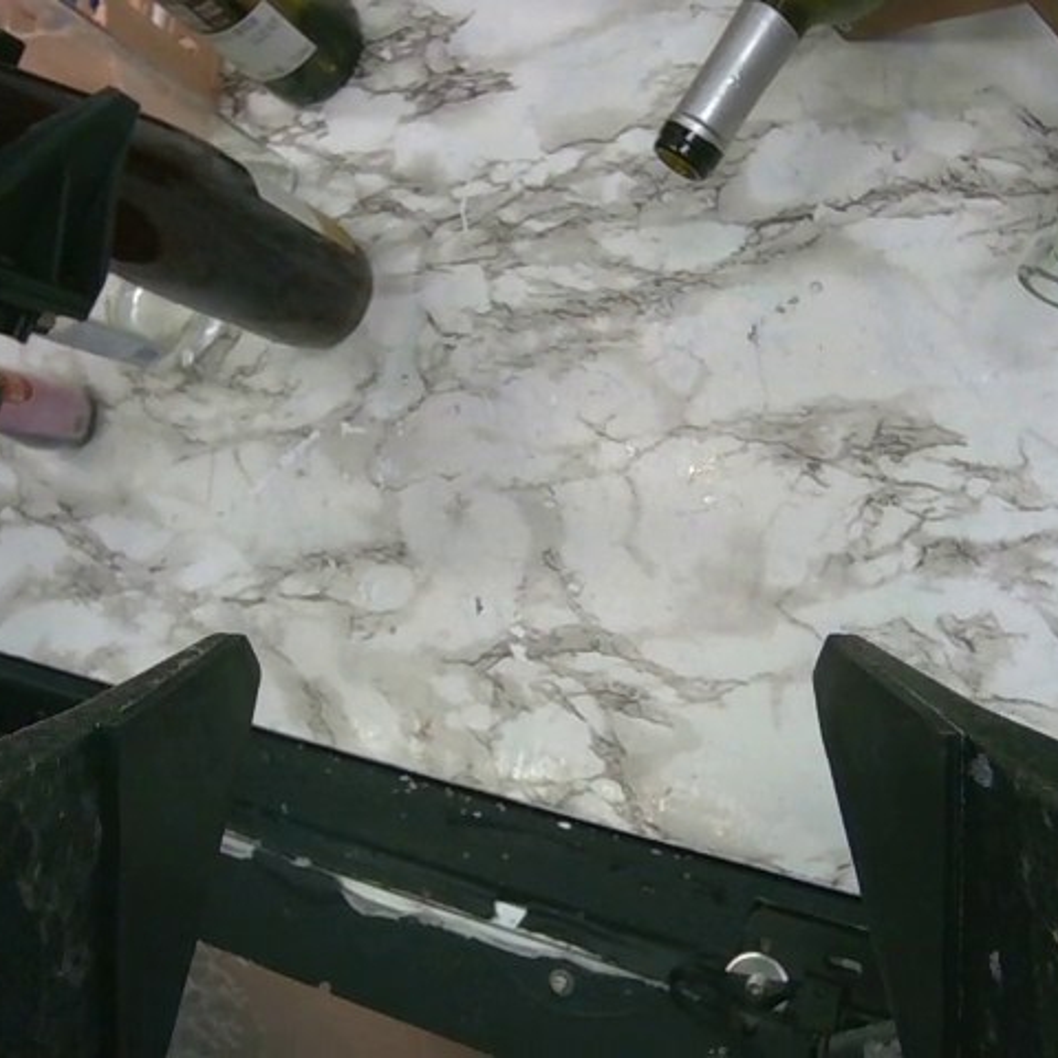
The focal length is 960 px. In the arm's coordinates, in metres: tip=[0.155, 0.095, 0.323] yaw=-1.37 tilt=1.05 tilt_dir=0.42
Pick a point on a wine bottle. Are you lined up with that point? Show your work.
Wine bottle: pixel (693, 148)
Going straight down, the gripper lands at: (805, 659)
Gap right in the image ≈ -0.024 m
Gap up in the image ≈ 0.207 m
Image right, in the arm's axes = (cos(yaw), sin(yaw)) = (cos(-1.37), sin(-1.37)) = (0.199, -0.980)
Image up, in the arm's axes = (-sin(yaw), cos(yaw)) = (0.980, 0.199)
Move = gap right × image right + gap up × image up = -0.024 × (0.199, -0.980) + 0.207 × (0.980, 0.199) = (0.198, 0.065) m
Target = tip + move = (0.155, 0.095) + (0.198, 0.065) = (0.353, 0.160) m
Distance to move = √(0.198² + 0.065²) = 0.208 m
Lined up (within 0.02 m)? 0.208 ≥ 0.02, so no
